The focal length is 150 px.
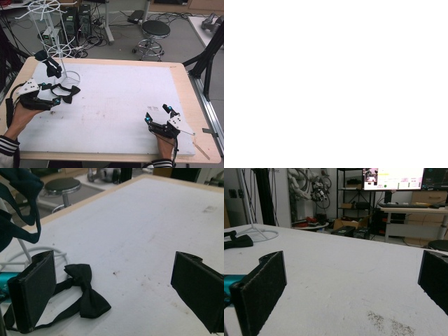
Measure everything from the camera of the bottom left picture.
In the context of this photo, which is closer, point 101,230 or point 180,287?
point 180,287

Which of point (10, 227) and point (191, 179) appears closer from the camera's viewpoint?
point (10, 227)

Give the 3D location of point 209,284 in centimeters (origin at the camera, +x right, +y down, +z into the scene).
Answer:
(4.4, 1.5, 7.3)

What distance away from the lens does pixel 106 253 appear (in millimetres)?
307

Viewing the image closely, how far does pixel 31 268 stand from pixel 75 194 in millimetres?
2260

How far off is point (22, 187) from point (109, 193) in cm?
44.8

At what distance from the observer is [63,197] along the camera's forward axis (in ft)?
4.236

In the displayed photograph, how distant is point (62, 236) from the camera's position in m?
0.347

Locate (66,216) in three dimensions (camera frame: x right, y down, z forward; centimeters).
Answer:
(-12.7, -9.9, 41.6)

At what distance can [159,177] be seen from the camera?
2.303 feet

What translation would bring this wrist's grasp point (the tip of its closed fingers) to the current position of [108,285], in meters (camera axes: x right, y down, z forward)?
(-0.006, 0.047, 0.136)

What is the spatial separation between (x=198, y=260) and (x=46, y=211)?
1.903 meters

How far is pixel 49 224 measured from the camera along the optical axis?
386 millimetres

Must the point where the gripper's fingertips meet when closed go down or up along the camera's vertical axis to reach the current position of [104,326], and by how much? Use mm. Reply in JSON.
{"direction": "down", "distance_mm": 92}

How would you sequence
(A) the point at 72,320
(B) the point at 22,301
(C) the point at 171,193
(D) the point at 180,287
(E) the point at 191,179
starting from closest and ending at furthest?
(B) the point at 22,301 → (D) the point at 180,287 → (A) the point at 72,320 → (C) the point at 171,193 → (E) the point at 191,179

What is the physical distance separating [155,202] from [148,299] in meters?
0.345

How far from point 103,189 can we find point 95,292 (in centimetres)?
217.4

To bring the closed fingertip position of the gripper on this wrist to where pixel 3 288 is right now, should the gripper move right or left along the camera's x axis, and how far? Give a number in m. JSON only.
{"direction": "left", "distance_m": 0.052}

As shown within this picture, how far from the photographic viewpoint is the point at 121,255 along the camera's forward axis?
0.304m

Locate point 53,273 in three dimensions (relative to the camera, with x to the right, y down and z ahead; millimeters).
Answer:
(-36, 14, 91)

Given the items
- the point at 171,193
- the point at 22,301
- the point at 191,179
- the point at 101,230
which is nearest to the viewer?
the point at 22,301

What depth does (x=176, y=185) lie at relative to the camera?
23.00 inches

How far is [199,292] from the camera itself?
0.259 feet

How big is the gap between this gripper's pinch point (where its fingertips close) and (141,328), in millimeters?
133

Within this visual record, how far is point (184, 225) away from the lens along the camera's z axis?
0.382 m

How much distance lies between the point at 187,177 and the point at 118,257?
81.67 inches

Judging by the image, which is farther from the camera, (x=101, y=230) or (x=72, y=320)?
(x=101, y=230)
